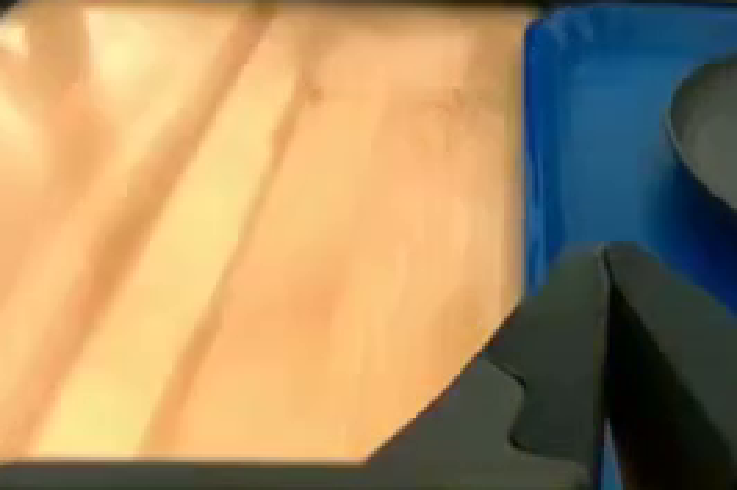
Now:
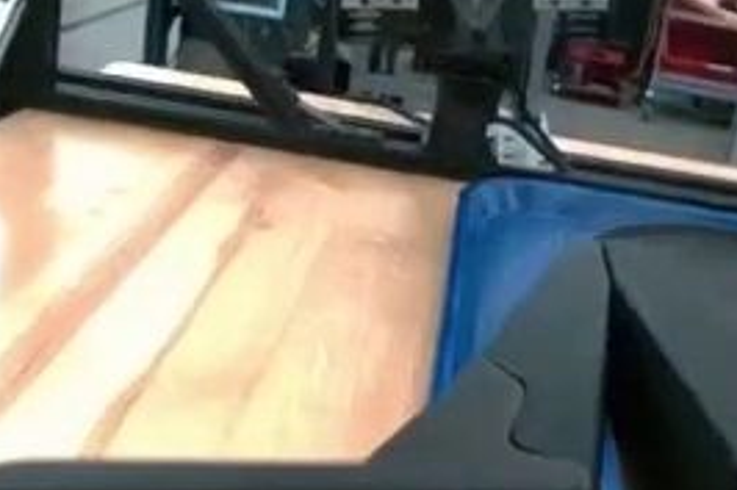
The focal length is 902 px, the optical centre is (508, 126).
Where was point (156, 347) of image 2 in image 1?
[223, 267]
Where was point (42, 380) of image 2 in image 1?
[108, 326]
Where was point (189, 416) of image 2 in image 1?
[270, 349]
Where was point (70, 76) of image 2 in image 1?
out of view
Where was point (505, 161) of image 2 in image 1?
out of view
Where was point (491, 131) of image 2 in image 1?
out of view
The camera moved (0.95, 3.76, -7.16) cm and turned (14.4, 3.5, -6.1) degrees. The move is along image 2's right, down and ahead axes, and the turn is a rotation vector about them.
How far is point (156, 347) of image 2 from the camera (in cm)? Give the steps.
In image 1: (223, 267)
Lens distortion: small
Corrected for the turn = (223, 267) rotated by (-14.4, -3.5, 6.1) degrees = (110, 482)
Parallax in y = 482 - 347 = 135 px
Pixels from centre = 482 - 126 = 356 px
Depth = (focal length * move down - pixels from centre * move ahead) / parallax = (902 * 3.76 - 356 * (-7.16)) / 135 = (3391.52 - (-2548.96)) / 135 = 5940.48 / 135 = 44.0 cm
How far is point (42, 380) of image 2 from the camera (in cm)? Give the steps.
In image 1: (108, 326)
Lens distortion: small
Corrected for the turn = (108, 326) rotated by (-14.4, -3.5, 6.1) degrees = (-34, 540)
Parallax in y = 540 - 380 = 160 px
Pixels from centre = 540 - 126 = 414 px
Depth = (focal length * move down - pixels from centre * move ahead) / parallax = (902 * 3.76 - 414 * (-7.16)) / 160 = (3391.52 - (-2964.24)) / 160 = 6355.76 / 160 = 39.7 cm
